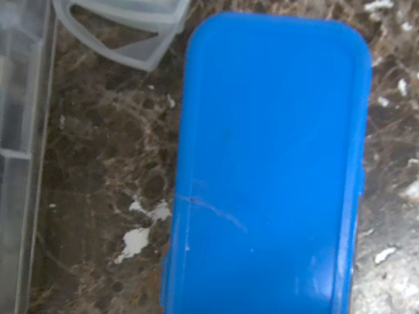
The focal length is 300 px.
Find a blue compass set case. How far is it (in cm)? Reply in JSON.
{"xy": [266, 206], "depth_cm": 7.6}
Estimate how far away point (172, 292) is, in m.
0.08
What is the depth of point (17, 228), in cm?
9.1
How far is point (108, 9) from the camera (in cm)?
8.2
